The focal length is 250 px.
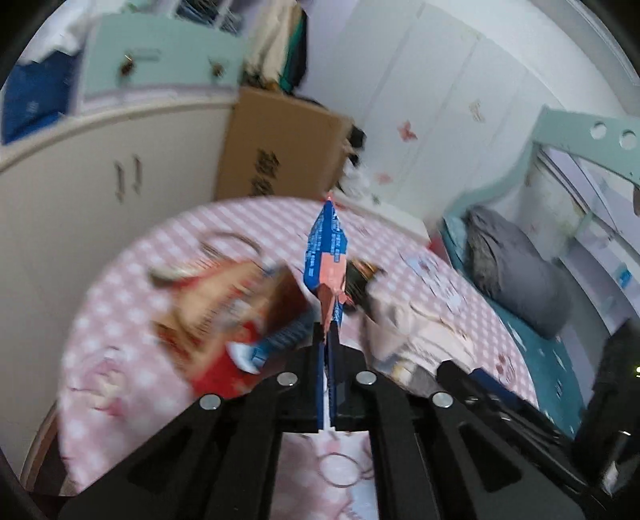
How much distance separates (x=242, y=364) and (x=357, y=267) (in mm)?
175

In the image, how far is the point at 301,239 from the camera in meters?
0.310

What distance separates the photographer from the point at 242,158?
2.994 ft

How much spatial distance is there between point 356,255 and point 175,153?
728mm

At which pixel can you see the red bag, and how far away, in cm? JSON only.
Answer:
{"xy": [224, 320], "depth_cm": 13.8}

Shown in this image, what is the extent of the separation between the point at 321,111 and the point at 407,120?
80.3 centimetres

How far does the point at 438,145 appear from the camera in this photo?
50.54 inches

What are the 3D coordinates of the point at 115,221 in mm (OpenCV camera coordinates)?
(-606, -137, 521)

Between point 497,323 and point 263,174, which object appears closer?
point 497,323

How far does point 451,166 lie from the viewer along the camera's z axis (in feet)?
4.373

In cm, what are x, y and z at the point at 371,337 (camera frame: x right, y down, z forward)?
(4.3, 6.0, 20.4)

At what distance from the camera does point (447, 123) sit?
119.1 cm

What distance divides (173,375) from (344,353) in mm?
124

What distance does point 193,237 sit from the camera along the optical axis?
9.52 inches

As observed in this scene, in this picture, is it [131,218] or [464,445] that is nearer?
[464,445]

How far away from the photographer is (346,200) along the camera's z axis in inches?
52.45

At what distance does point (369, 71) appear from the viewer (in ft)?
3.673

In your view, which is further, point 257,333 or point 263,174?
point 263,174
